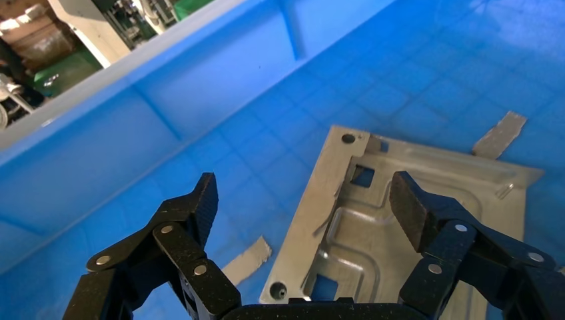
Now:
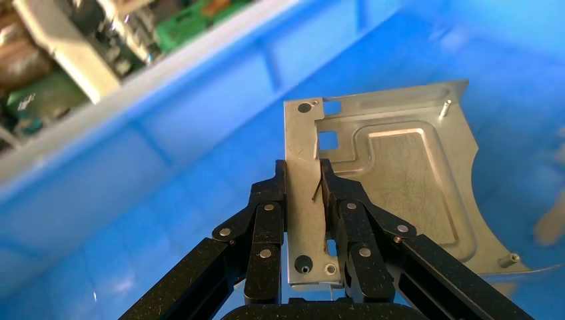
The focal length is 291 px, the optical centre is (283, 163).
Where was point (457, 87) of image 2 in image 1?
moved
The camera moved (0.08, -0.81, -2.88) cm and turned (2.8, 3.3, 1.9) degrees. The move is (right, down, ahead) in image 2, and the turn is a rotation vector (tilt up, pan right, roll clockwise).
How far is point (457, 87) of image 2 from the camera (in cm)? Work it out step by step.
Match in image 1: it moved, so can't triangulate
Estimated depth ≈ 19.1 cm
